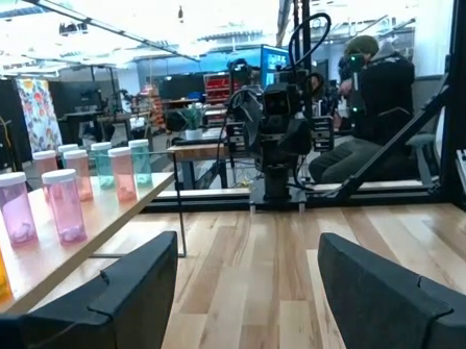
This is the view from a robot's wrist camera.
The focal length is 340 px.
Query: What distance separates the pink bottle at (7,183) from the camera?
Result: approx. 271mm
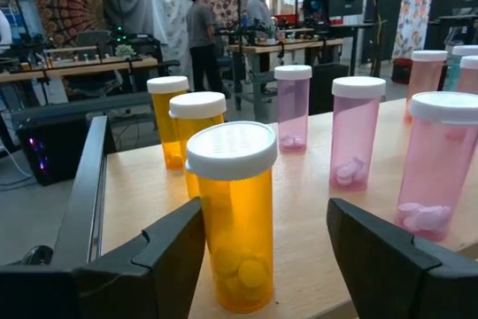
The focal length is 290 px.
Query: What distance separates the white cap at (232,149) from the camera?
Result: approx. 76mm
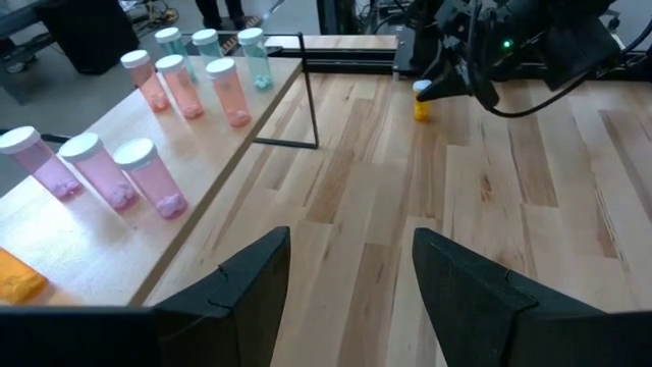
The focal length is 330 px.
Query: What distance separates the white cap at (134,154) from the camera?
Result: approx. 212mm
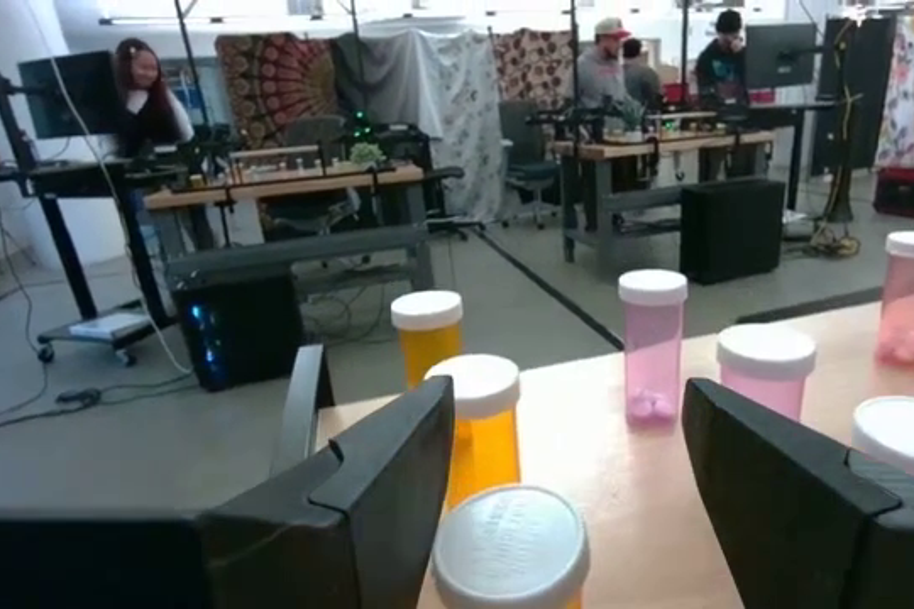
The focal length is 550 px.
Query: What distance separates the orange medicine bottle at (483,374) from the camera?
Result: approx. 148mm
